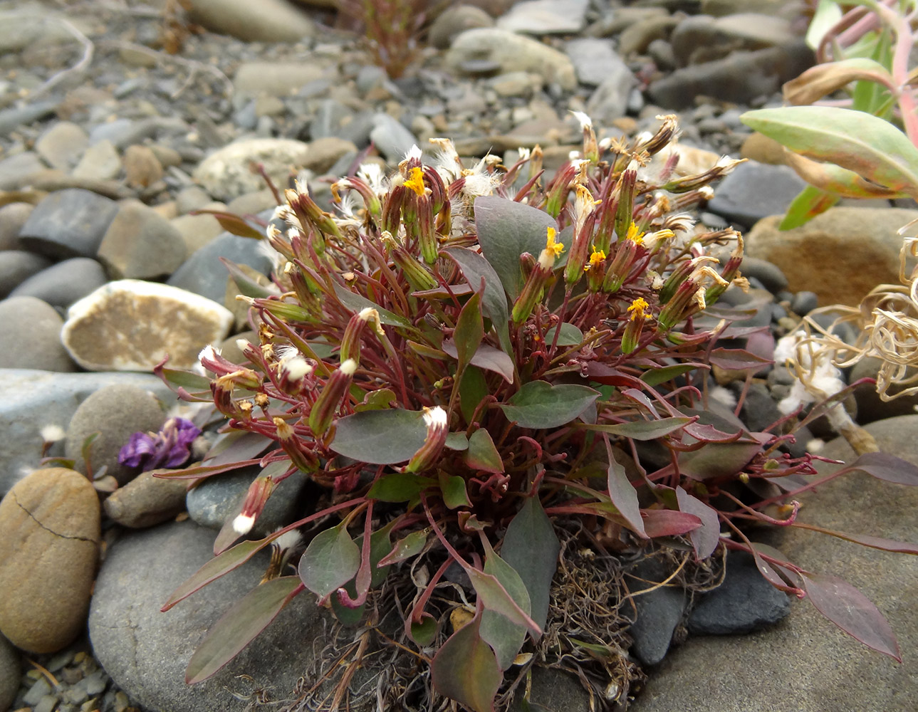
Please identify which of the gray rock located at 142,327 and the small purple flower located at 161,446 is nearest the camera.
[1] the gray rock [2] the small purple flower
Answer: 2
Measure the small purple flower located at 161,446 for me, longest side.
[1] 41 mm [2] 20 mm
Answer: 2
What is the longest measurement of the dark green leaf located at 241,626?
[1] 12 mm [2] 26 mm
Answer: 2
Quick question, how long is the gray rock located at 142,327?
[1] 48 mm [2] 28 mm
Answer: 1
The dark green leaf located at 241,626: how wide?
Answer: 6 mm
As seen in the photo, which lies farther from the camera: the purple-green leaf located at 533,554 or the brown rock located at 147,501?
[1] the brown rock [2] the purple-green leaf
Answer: 1
